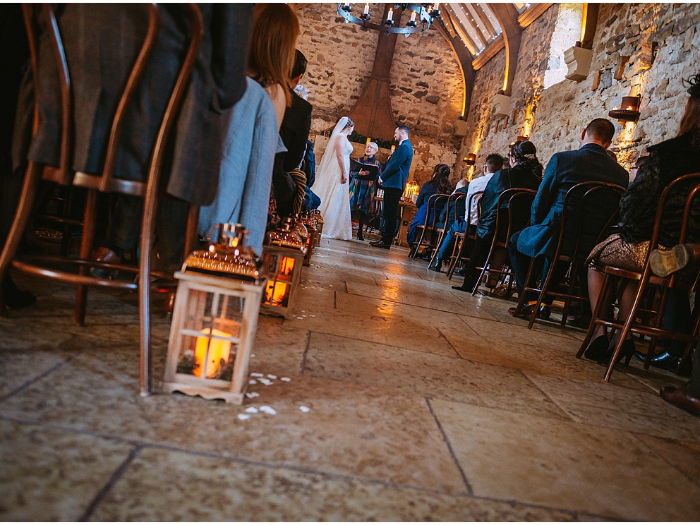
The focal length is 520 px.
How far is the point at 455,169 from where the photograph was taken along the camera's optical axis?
12627mm

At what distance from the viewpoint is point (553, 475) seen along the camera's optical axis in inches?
42.8

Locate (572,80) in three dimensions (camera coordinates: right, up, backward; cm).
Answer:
(306, 250, -706)

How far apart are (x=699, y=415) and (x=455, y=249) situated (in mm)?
3989

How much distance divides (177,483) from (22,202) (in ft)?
2.51

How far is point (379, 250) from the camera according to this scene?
734 centimetres

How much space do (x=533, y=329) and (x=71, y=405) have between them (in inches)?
104

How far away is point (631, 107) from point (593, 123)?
235 centimetres

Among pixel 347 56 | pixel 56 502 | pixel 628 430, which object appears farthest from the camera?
pixel 347 56

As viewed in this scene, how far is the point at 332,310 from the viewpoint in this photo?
8.28 feet

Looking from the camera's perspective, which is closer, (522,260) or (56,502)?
(56,502)

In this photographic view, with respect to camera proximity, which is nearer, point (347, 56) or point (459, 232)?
point (459, 232)

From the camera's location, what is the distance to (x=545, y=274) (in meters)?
3.62

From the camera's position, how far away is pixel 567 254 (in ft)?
10.3

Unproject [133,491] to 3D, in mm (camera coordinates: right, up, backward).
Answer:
(-318, -335, -759)

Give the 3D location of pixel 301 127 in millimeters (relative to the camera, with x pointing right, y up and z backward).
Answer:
(-263, 735, -2809)

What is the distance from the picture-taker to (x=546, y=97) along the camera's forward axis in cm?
806

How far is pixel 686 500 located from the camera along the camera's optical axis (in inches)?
42.7

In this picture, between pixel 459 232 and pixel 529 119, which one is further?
pixel 529 119

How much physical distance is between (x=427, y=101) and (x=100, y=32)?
39.8 feet

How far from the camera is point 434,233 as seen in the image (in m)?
7.39

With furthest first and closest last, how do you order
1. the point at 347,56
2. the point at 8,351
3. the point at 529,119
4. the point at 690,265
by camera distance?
the point at 347,56 > the point at 529,119 > the point at 690,265 > the point at 8,351

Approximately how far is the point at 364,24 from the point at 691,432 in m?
11.8
